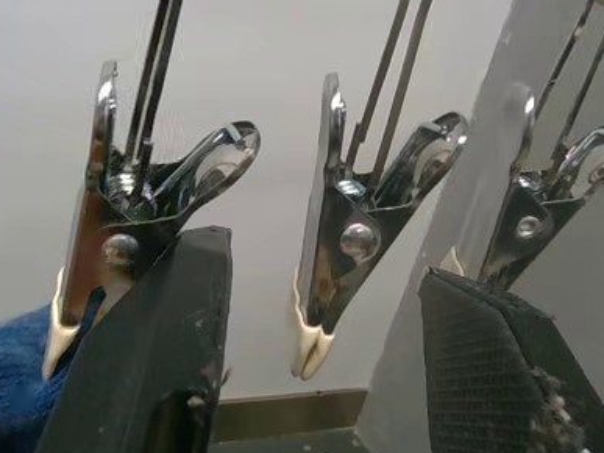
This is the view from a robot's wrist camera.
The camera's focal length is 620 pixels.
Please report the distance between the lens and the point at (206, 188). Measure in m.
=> 0.107 m from the camera.
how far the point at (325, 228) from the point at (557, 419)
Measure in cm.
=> Estimated: 7.8 cm.
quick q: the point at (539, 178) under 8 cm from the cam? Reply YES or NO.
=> NO
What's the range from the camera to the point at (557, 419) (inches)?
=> About 2.6 in.
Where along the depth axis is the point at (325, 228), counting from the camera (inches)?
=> Approximately 5.4 in.
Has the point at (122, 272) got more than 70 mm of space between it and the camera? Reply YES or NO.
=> YES
